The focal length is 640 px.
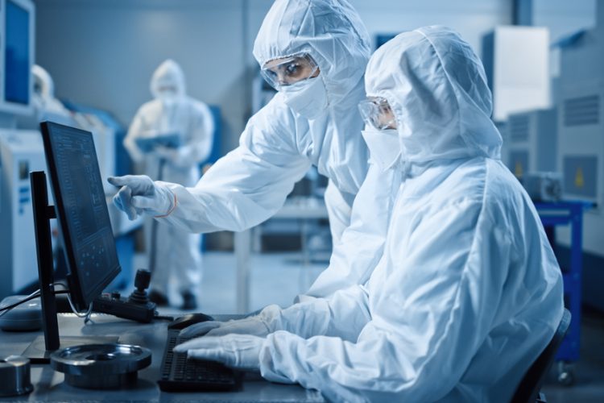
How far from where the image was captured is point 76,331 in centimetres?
126

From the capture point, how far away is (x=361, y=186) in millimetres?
1487

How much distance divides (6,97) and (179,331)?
6.20 ft

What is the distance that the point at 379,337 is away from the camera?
0.96 metres

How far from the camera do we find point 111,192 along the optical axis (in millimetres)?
3824

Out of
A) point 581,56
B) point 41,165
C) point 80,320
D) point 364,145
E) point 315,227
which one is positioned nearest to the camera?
point 80,320

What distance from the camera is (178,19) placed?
246 inches

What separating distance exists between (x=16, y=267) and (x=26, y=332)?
1.45 m

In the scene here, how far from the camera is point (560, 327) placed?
1035 mm

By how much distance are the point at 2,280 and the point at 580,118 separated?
309 centimetres

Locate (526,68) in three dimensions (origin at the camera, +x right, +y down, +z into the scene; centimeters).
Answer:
(185, -109, 526)

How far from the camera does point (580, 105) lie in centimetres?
364

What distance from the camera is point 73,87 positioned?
20.4 ft

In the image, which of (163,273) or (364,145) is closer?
(364,145)

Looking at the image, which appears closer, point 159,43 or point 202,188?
point 202,188

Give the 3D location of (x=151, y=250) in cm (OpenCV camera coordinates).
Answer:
(-99, 32, 419)

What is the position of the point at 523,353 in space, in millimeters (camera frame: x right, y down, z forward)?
(355, 243, 1021)

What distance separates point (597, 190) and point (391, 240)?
2.88 m

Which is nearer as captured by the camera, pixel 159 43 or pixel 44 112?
pixel 44 112

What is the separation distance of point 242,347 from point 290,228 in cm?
520

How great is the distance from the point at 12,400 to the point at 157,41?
5767mm

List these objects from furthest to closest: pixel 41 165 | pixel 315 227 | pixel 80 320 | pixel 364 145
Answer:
pixel 315 227 > pixel 41 165 > pixel 364 145 > pixel 80 320

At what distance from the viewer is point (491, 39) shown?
17.9ft
